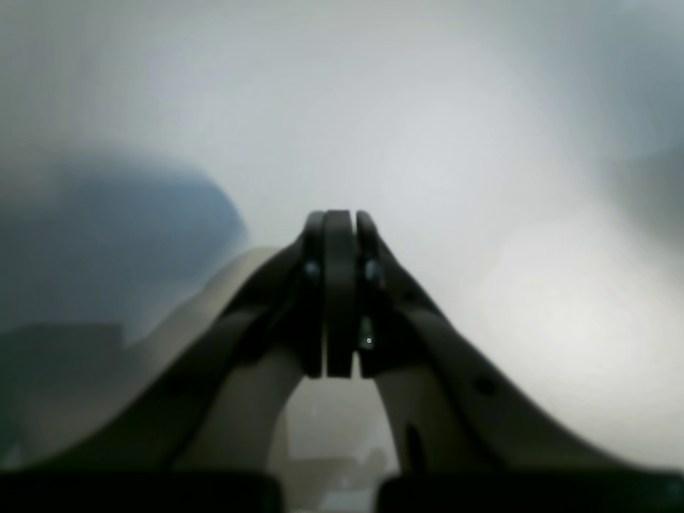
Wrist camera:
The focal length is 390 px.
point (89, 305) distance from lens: 14.3 centimeters
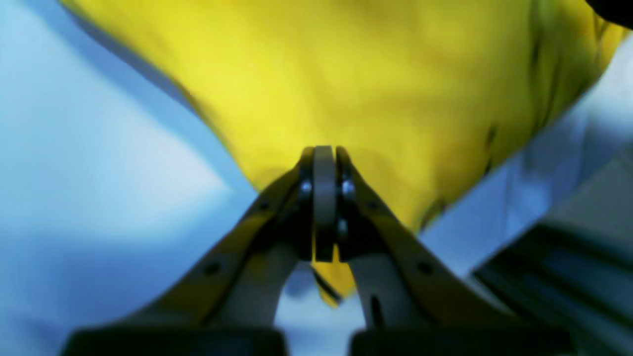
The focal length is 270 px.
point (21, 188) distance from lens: 14.6 centimeters
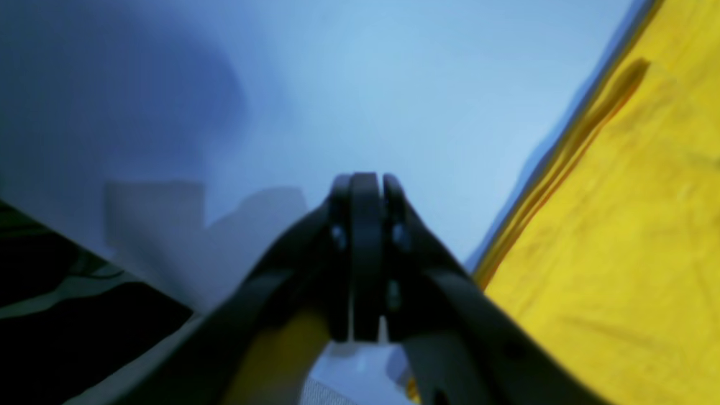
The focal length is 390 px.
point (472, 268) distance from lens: 18.0 centimeters
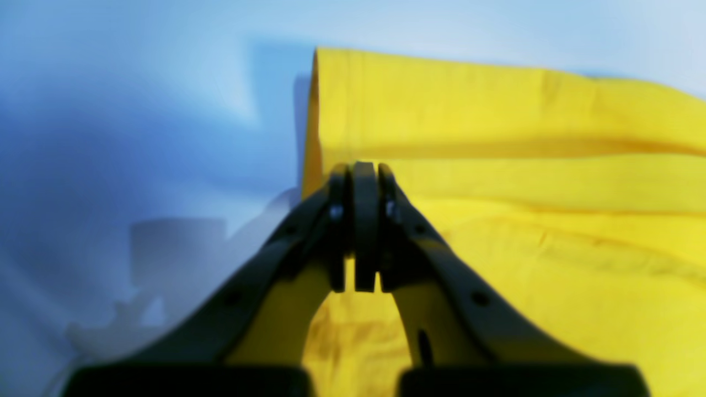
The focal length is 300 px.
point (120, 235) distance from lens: 16.4 centimeters
